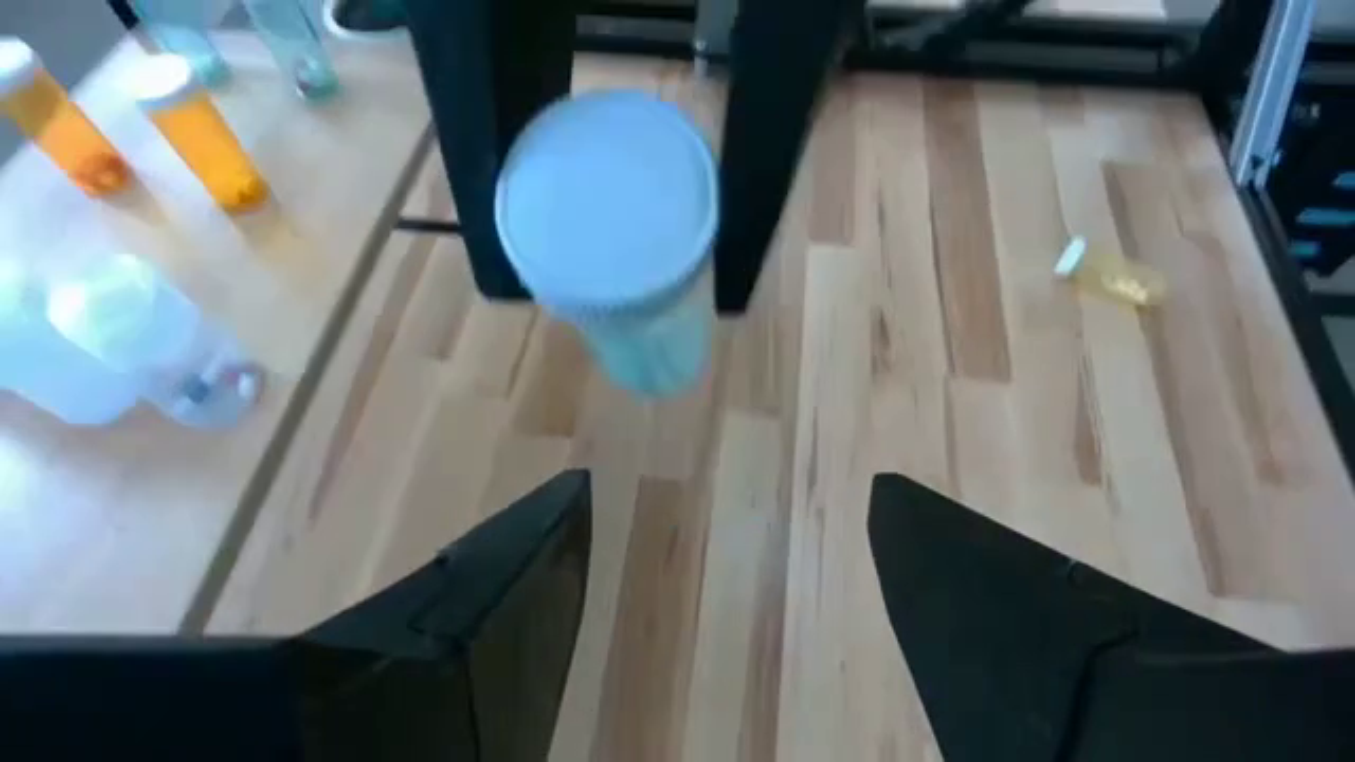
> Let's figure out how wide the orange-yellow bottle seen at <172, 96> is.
0.9 inches.
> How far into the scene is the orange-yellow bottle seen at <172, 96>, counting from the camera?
10.4 inches.
